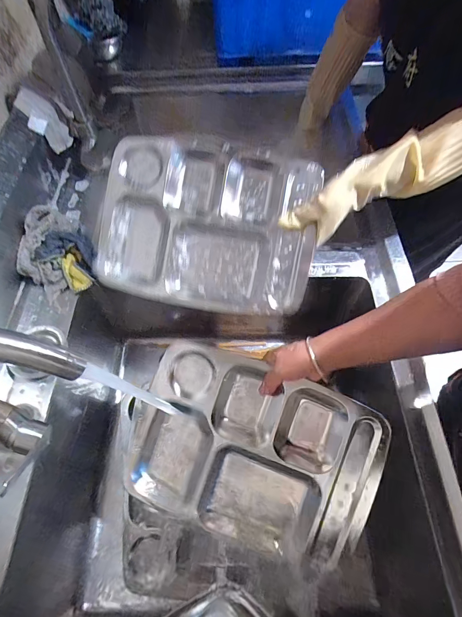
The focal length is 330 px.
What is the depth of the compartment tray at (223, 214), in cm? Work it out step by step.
Endpoints: (98, 227), (314, 228)
Physical span ≈ 36.0 cm
Span in the image = √((314 - 98)² + (228 - 227)²) = 216 px
Depth = focal length × physical span / span in the image = 330 × 36.0 / 216 = 55.0 cm
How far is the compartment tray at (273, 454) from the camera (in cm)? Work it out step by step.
Endpoints: (123, 401), (374, 501)
Physical span ≈ 40.2 cm
Span in the image = √((374 - 123)² + (501 - 401)²) = 270 px
Depth = focal length × physical span / span in the image = 330 × 40.2 / 270 = 49.1 cm
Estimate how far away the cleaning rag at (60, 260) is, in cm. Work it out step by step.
Endpoints: (53, 207), (54, 305)
Physical span ≈ 16.7 cm
Span in the image = √((54 - 53)² + (305 - 207)²) = 98 px
Depth = focal length × physical span / span in the image = 330 × 16.7 / 98 = 56.2 cm
